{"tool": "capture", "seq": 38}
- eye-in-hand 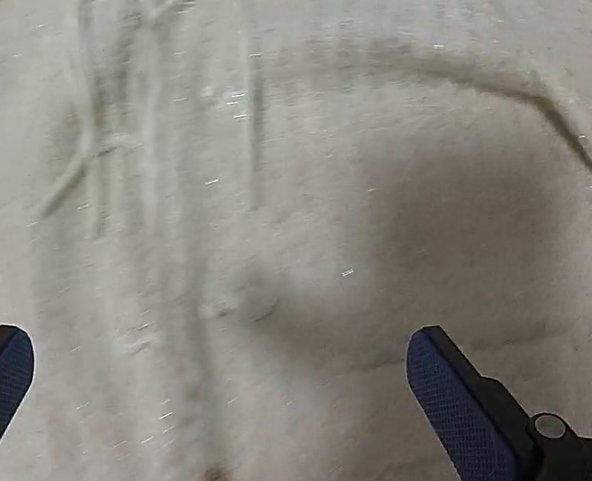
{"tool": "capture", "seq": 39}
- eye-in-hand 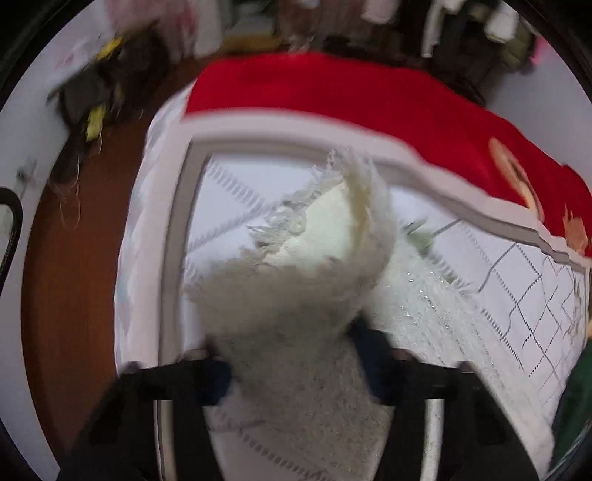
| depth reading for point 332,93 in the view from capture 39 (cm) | 11.3 |
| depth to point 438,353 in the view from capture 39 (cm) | 8.2 |
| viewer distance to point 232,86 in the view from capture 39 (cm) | 11.2 |
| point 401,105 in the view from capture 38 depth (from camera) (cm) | 22.3 |
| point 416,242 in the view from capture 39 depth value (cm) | 9.5 |
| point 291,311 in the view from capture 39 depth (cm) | 8.4 |
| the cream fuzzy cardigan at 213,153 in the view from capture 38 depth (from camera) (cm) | 23.2 |
